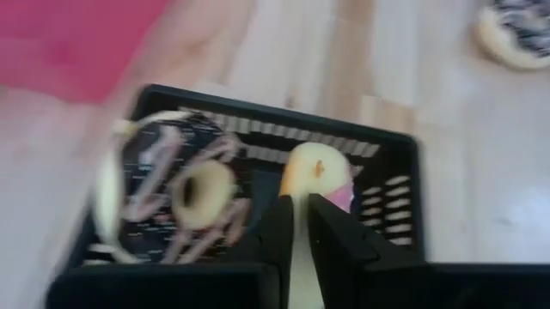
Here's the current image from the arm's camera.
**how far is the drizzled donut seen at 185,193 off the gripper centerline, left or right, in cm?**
5.2 cm to the left

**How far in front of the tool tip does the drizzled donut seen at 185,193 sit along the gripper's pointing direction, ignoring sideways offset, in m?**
0.016 m

